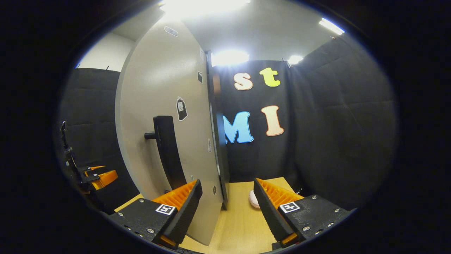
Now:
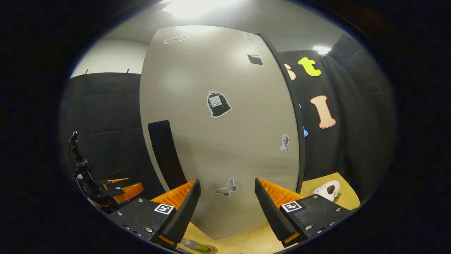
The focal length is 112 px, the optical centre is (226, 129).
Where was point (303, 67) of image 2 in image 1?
[263, 77]
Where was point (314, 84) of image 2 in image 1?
[269, 94]
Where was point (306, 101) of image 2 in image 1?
[257, 110]
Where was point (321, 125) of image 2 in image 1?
[268, 133]
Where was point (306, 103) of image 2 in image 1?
[257, 111]
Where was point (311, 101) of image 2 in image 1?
[262, 110]
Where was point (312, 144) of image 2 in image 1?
[258, 149]
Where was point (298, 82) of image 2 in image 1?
[254, 91]
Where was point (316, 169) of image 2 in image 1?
[262, 172]
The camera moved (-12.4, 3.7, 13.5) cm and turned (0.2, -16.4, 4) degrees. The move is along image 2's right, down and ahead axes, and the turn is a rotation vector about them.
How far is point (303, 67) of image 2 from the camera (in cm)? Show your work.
Same point in image 1: (263, 77)
Lens distortion: too large to triangulate
Depth by eye ~ 70.7 cm
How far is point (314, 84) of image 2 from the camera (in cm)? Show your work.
Same point in image 1: (269, 94)
Lens distortion: too large to triangulate
Depth by eye ~ 66.4 cm
